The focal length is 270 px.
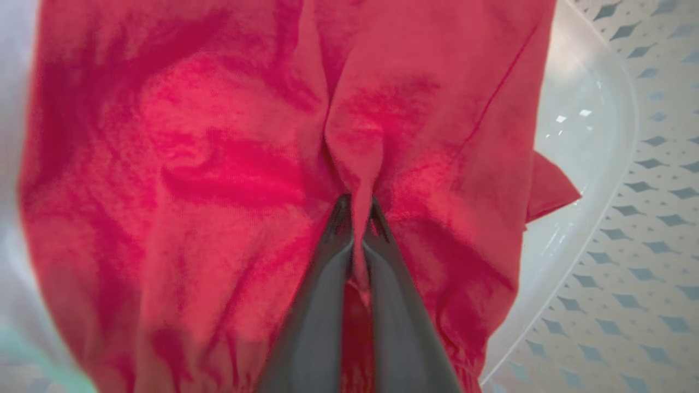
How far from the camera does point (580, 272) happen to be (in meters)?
0.127

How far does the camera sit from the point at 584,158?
5.38 inches

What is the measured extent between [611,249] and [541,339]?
0.054 m

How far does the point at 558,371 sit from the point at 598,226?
73 millimetres

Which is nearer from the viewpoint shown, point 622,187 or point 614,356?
point 614,356

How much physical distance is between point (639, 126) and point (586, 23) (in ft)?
0.186

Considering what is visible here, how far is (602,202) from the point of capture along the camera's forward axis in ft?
0.436

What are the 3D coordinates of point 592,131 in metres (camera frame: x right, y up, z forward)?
(0.126, 0.029, 0.135)

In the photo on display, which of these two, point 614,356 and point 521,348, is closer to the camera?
point 614,356

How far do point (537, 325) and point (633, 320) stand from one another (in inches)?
1.54

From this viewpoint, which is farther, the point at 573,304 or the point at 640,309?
the point at 573,304

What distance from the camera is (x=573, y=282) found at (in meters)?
0.127

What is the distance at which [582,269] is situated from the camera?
0.416 feet

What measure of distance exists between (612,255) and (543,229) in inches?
1.17

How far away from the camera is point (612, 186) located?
131 mm

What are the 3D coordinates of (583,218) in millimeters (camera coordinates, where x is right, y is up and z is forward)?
(121, -16, 135)

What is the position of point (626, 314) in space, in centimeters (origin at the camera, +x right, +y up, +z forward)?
(11.4, -5.3, 10.4)

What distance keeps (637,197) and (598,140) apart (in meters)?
0.033

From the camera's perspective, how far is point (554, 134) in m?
0.132

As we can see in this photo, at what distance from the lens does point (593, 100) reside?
0.432ft

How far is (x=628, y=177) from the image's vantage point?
0.416ft
